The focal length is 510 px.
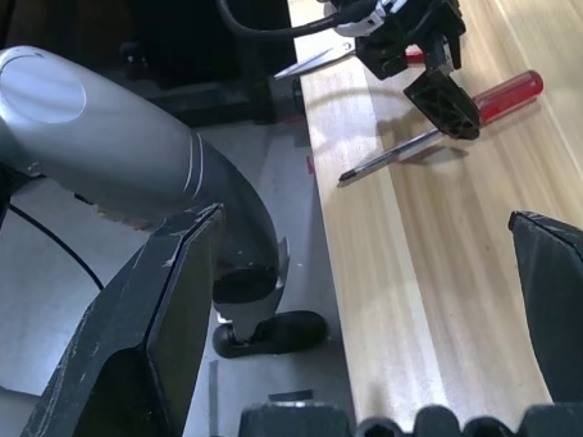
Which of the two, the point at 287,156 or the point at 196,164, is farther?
the point at 287,156

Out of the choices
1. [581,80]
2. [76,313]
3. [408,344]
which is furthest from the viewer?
[76,313]

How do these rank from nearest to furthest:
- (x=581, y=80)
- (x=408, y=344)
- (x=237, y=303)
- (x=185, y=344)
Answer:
(x=185, y=344) < (x=408, y=344) < (x=581, y=80) < (x=237, y=303)

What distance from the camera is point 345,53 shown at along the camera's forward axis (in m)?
0.422

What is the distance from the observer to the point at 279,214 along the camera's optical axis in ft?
3.426

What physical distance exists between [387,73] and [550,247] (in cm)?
25.9

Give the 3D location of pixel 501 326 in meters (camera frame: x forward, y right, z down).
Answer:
(0.308, 0.130, 0.067)

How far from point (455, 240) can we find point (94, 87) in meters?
0.282

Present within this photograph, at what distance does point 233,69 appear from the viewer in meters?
1.174

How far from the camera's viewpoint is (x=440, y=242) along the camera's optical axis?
33.7 cm

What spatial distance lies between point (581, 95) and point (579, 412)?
39.6cm

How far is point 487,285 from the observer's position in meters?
0.321

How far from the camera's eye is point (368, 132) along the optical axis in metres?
0.384

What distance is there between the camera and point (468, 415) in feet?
0.940

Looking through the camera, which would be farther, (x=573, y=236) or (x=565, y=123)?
(x=565, y=123)

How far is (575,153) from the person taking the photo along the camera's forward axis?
0.360 meters

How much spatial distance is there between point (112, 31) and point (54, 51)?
15.5 cm

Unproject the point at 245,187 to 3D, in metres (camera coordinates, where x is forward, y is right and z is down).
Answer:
(0.518, -0.046, -0.031)

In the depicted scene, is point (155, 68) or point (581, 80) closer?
point (581, 80)

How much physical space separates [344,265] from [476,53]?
0.223 meters

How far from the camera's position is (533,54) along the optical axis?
408mm

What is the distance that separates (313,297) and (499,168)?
63.2cm

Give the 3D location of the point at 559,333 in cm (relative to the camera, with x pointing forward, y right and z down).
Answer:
(9.7, 5.3, 2.3)
